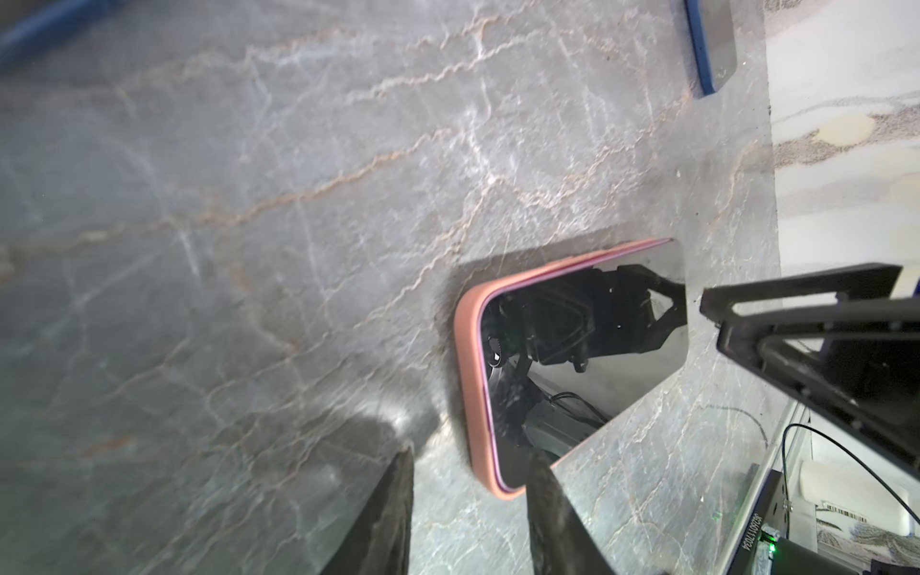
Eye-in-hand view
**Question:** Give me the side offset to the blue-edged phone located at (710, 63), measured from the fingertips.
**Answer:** It's 7.3 in right.

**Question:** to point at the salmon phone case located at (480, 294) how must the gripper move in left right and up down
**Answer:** Needs 0.2 in right and 1.4 in up to point at the salmon phone case located at (480, 294).

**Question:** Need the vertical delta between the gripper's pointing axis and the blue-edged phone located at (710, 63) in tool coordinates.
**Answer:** I'd say 4.7 in up.

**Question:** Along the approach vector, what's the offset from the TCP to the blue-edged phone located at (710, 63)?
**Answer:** 8.9 in.

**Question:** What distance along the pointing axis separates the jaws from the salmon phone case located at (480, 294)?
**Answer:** Around 1.3 in forward.

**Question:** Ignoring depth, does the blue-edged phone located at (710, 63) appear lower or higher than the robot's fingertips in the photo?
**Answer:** The blue-edged phone located at (710, 63) is higher in the photo.

